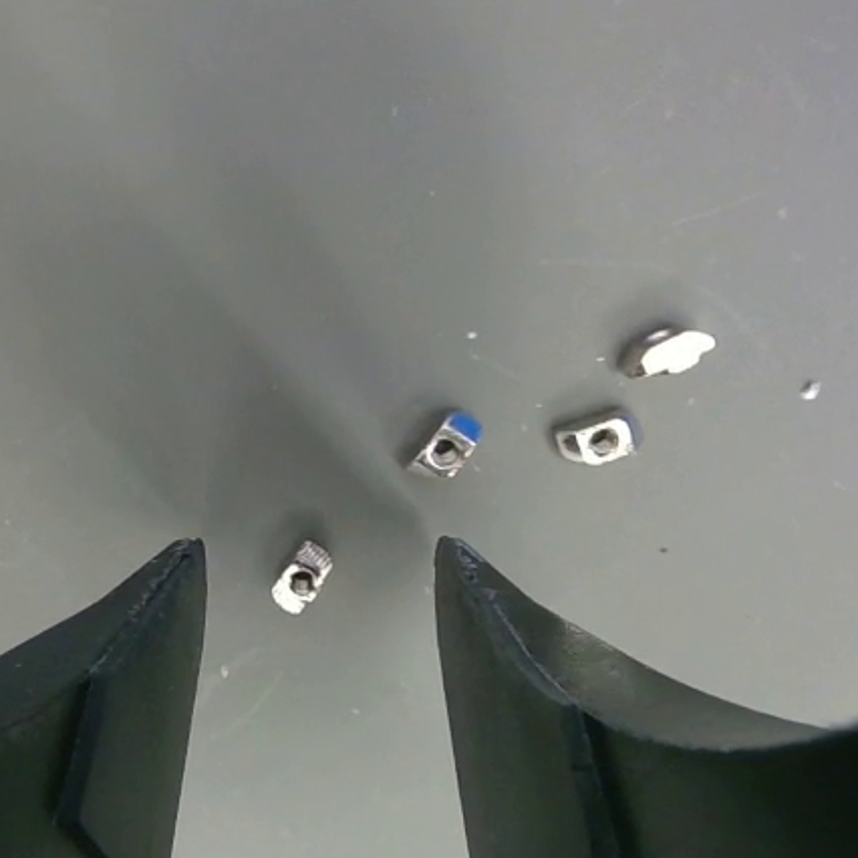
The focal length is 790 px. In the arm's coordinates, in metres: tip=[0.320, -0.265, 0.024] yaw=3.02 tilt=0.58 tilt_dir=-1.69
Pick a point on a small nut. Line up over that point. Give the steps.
Small nut: pixel (299, 583)
Where the gripper would land: (317, 541)
Gap right in the image ≈ -0.004 m
Gap up in the image ≈ -0.010 m
Image right, in the arm's axes = (cos(yaw), sin(yaw)) = (cos(3.02), sin(3.02)) = (-0.993, 0.121)
Image up, in the arm's axes = (-sin(yaw), cos(yaw)) = (-0.121, -0.993)
Move = gap right × image right + gap up × image up = -0.004 × (-0.993, 0.121) + (-0.010) × (-0.121, -0.993) = (0.005, 0.009) m
New position = tip + move = (0.320, -0.265) + (0.005, 0.009) = (0.325, -0.256) m
Length of the move = √(0.005² + 0.009²) = 0.010 m
Lined up already (within 0.02 m)? 0.010 < 0.02, so yes
